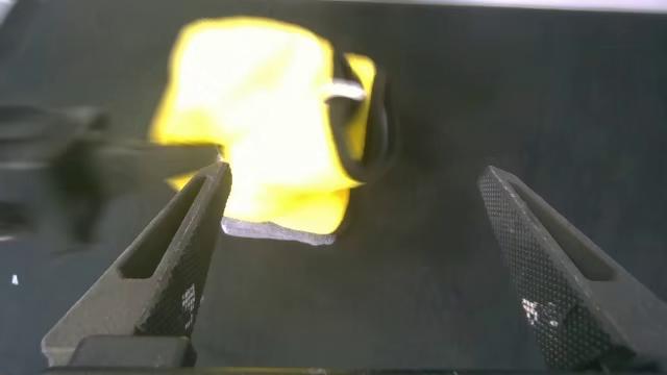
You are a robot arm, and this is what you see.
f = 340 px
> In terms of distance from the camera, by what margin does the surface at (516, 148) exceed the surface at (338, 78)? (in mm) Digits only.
123
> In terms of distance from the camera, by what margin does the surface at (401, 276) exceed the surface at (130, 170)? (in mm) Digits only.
159
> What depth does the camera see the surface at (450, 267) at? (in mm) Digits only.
342
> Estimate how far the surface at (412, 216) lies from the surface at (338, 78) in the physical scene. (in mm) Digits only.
194
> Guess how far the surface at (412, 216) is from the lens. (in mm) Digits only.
358
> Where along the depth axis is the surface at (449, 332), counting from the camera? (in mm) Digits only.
335
